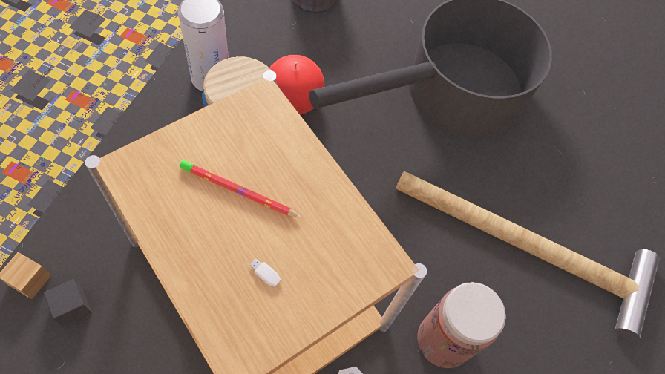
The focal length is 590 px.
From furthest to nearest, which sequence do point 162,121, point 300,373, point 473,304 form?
1. point 162,121
2. point 300,373
3. point 473,304

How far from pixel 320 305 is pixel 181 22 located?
1.292 ft

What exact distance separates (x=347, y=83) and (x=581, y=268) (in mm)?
355

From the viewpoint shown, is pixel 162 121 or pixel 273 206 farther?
pixel 162 121

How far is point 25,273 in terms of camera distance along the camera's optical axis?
2.099 feet

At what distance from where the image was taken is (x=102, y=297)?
2.189ft

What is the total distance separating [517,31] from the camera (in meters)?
0.820

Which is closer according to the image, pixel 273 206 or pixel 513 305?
pixel 273 206

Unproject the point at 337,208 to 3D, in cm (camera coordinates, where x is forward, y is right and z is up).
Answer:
(52.9, 0.4, -1.9)

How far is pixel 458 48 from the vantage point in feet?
2.869

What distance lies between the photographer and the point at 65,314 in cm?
62.6

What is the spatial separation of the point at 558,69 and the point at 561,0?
0.143 m

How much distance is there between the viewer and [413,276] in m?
0.509

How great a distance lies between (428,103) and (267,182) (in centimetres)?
33.4

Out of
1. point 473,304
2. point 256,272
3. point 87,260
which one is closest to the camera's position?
point 256,272

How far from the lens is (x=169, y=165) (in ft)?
1.754

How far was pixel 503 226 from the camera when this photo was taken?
0.723 meters

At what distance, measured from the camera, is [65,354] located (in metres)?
0.636

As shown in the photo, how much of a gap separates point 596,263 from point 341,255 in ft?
1.225

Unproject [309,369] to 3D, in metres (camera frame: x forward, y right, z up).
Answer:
(0.634, -0.025, -0.195)

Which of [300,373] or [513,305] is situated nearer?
[300,373]

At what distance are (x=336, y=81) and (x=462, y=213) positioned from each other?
10.19 inches

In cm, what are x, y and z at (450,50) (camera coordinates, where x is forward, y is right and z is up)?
(87.2, 17.3, 20.1)
